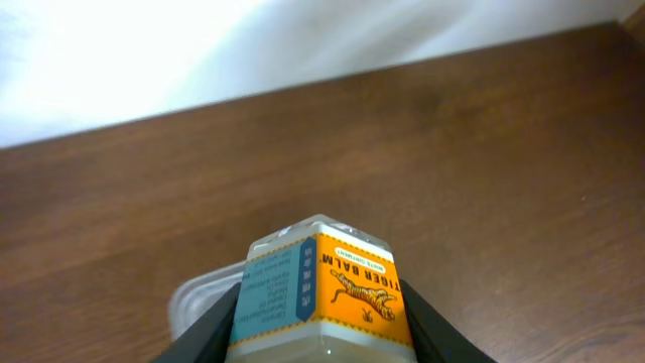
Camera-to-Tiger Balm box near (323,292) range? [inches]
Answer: Roughly 2.6 inches from the viewpoint.
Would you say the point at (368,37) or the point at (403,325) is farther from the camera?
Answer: The point at (368,37).
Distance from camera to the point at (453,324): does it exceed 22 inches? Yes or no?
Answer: no
